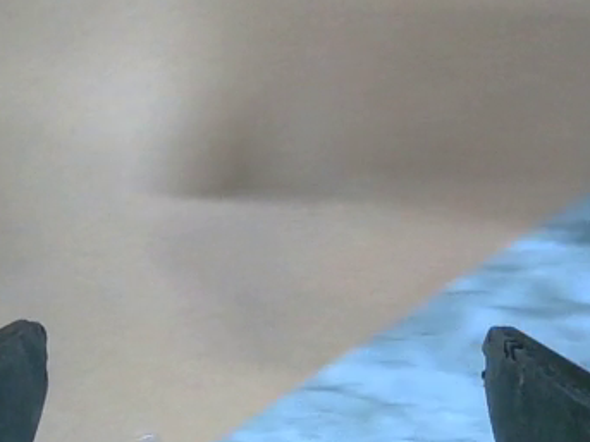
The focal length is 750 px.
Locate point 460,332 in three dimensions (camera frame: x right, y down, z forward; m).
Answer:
(0.042, 0.028, 0.188)

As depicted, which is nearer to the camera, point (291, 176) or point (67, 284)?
point (291, 176)

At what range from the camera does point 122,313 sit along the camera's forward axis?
0.207 meters

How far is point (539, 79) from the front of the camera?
15.4 centimetres

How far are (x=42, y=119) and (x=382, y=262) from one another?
9.0 centimetres

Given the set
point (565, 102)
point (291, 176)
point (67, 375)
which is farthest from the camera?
point (67, 375)

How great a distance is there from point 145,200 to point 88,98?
0.093 ft

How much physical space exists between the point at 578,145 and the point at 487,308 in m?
0.046

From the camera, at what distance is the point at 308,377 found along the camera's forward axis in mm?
205

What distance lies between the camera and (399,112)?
0.163 m

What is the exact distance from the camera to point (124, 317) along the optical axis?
208 millimetres

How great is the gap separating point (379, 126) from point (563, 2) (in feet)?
0.146

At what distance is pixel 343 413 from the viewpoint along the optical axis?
21.0 centimetres

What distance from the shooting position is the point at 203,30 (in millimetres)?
163

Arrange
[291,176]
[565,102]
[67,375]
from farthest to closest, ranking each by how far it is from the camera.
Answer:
[67,375]
[291,176]
[565,102]

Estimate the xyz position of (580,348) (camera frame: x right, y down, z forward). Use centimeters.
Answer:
(7.1, 3.2, 18.4)

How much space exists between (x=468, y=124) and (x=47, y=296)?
125 millimetres

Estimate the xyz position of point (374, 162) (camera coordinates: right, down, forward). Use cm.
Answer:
(1.8, -1.3, 17.0)

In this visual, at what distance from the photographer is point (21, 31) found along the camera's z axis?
0.171 metres

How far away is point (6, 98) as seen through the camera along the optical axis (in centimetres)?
18.1

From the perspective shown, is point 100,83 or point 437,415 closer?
point 100,83

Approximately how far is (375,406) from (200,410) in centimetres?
5.2
